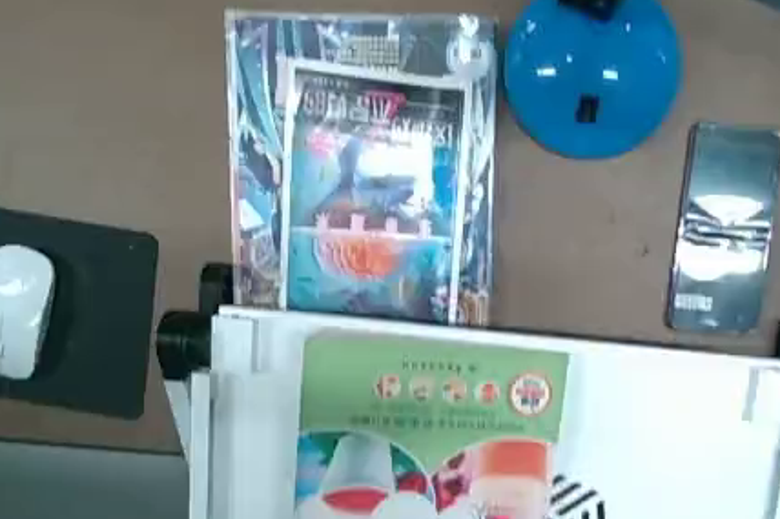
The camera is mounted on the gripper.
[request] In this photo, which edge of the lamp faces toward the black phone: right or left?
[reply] right
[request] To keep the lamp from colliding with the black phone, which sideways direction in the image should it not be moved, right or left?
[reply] right
